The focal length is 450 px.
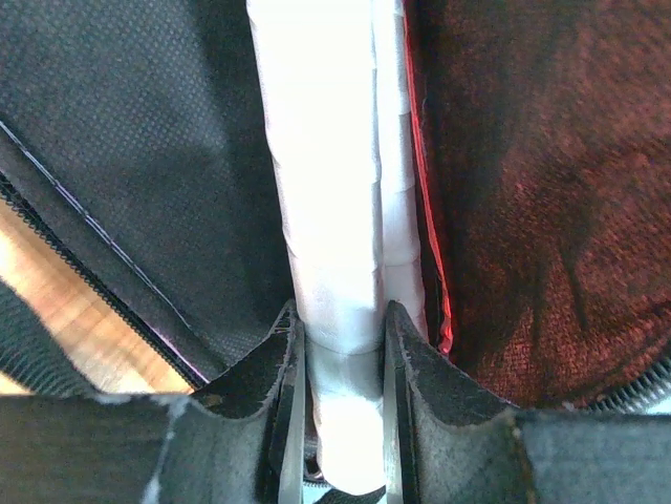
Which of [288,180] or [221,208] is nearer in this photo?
[288,180]

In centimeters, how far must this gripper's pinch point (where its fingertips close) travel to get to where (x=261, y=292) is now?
3.3

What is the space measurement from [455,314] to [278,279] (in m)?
0.062

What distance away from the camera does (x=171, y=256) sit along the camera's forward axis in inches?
5.58

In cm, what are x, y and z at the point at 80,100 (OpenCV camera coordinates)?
(-6.4, -3.8, 11.5)

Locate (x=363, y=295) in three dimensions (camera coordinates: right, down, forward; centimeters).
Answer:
(0.7, 1.1, 11.8)

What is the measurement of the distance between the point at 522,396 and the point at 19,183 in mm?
139

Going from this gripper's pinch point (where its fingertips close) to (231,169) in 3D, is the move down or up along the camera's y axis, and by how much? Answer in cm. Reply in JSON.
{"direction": "up", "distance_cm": 4.4}

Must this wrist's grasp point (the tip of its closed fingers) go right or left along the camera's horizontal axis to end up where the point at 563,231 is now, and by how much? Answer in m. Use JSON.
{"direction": "right", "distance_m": 0.050}

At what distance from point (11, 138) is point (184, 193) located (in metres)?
0.043

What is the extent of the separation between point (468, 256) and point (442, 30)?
6.2 centimetres

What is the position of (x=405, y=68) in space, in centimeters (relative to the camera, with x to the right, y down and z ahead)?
(1.8, -4.8, 11.8)

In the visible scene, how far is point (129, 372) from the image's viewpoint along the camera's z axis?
0.450 ft

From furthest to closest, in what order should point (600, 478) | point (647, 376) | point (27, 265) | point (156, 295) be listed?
1. point (156, 295)
2. point (27, 265)
3. point (647, 376)
4. point (600, 478)

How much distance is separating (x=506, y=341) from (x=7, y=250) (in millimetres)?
130

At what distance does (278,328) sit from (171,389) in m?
0.057

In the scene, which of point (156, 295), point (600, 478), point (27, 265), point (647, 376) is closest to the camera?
point (600, 478)

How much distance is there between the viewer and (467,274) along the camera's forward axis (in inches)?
5.40

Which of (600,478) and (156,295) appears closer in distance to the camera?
(600,478)

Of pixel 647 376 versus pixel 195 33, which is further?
pixel 195 33

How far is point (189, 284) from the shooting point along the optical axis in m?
0.148

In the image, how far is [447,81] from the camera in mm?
119

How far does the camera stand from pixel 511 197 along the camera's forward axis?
0.115 m

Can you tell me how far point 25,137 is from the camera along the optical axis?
110mm

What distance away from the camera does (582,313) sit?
0.104 m

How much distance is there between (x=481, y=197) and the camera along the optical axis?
0.123 meters

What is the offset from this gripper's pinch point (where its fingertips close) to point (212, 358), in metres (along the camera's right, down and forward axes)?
(-0.047, 0.019, 0.011)
